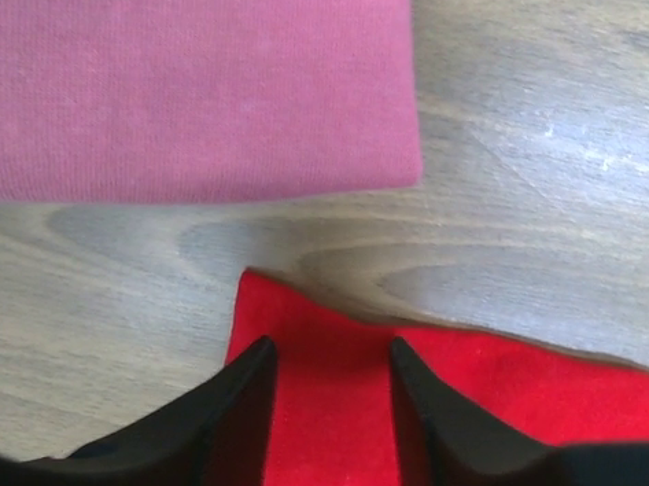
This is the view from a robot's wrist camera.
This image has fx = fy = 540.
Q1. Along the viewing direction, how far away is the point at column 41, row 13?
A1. About 0.081 m.

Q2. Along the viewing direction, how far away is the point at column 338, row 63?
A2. About 0.097 m.

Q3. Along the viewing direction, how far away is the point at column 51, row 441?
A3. About 0.169 m.

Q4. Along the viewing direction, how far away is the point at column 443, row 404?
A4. About 0.092 m.

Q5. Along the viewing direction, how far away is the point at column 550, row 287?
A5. About 0.151 m.

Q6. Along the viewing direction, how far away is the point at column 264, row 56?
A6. About 0.094 m.

